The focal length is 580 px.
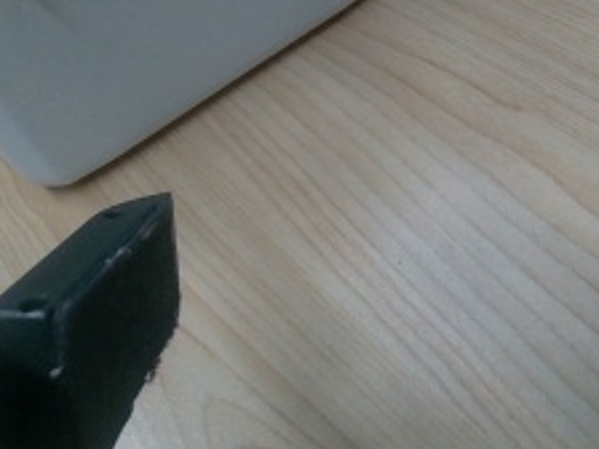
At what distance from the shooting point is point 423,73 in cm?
20.2

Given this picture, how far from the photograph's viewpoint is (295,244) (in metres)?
0.169

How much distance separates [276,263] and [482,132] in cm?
7.8

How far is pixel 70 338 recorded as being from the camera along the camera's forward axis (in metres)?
0.067

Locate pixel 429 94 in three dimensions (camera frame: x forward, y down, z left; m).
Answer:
(0.195, -0.045, -0.045)

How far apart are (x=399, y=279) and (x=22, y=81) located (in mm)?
114

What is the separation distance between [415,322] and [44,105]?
4.67 inches

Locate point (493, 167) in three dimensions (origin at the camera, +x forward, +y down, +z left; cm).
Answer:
(17.2, -1.8, -5.9)

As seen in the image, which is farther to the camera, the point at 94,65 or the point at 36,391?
the point at 94,65

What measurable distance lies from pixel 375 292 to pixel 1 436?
0.101 metres

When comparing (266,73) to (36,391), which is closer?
(36,391)

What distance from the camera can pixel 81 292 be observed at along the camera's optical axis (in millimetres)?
69

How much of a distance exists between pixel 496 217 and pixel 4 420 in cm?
13.1

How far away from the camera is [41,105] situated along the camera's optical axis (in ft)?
0.549

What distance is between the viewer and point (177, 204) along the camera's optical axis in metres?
0.186

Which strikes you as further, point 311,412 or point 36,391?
point 311,412

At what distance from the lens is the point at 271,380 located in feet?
0.480

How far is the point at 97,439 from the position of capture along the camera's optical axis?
7.4 cm

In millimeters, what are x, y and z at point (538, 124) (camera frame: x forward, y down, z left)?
(179, -32, -77)

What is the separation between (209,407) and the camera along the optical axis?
14.5 centimetres

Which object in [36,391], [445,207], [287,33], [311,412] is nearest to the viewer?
[36,391]

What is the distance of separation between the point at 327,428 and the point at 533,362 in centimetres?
5.1

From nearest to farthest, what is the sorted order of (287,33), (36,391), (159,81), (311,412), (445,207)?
(36,391) → (311,412) → (445,207) → (159,81) → (287,33)
